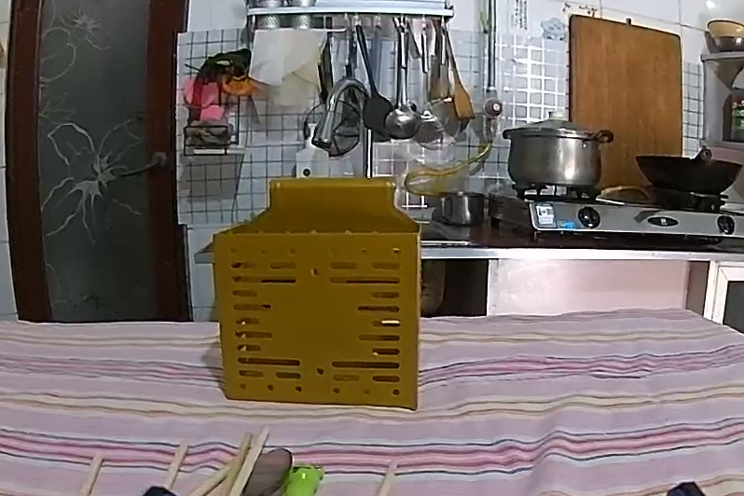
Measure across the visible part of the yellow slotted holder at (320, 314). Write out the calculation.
True size ≈ 15.3 cm
Edge pixels: (214, 294), (419, 294)
Size in pixels = 419 - 214 = 205 px
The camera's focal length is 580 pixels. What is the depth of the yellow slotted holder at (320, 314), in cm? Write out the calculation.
Depth = focal length · true size / size in pixels = 580 · 15.3 / 205 = 43.3 cm
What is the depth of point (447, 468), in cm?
33.8
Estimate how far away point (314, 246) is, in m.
0.400
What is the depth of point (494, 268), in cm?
122.5
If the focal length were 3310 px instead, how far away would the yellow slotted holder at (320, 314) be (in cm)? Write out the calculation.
Depth = focal length · true size / size in pixels = 3310 · 15.3 / 205 = 247.0 cm
